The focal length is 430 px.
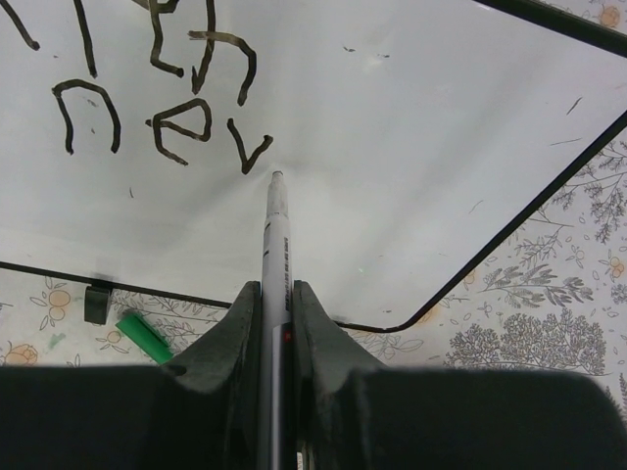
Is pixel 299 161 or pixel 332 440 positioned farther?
pixel 299 161

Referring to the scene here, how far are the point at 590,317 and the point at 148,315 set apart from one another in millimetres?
361

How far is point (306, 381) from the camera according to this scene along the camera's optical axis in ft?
0.235

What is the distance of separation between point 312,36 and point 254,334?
0.352 ft

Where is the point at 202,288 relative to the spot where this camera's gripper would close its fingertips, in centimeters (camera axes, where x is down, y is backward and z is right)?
(1.3, -11.2, -5.7)

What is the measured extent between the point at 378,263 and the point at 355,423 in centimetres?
20.5

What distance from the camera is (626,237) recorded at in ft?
1.269

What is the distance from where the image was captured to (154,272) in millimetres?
247

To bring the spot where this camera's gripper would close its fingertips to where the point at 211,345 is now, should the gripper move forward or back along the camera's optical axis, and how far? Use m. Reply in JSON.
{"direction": "back", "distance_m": 0.061}

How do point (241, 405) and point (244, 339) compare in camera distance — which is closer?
point (241, 405)

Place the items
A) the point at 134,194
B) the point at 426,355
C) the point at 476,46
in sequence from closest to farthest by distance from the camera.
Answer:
the point at 476,46
the point at 134,194
the point at 426,355

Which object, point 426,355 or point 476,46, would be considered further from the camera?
point 426,355

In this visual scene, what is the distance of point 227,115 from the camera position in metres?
0.172

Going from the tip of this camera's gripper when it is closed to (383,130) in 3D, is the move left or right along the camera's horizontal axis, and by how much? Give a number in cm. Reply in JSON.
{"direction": "right", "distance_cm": 4.2}

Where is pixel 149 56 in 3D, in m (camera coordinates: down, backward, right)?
(-0.066, -0.152, -0.061)

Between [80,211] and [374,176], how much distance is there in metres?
0.147

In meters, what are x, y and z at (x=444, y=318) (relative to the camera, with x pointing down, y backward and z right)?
(0.066, -0.339, 0.101)

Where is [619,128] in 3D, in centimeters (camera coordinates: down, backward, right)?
(-4.3, -18.1, 12.3)

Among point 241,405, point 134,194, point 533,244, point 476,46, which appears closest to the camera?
point 241,405

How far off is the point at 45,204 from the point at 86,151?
45 millimetres

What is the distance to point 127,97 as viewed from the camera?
0.537 feet

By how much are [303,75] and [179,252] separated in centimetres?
12.4

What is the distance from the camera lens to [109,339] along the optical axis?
0.271 m

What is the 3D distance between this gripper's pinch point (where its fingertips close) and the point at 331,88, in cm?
8.0

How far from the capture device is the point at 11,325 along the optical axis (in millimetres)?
254

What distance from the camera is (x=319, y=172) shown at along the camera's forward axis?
0.194 meters

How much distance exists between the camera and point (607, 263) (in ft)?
1.252
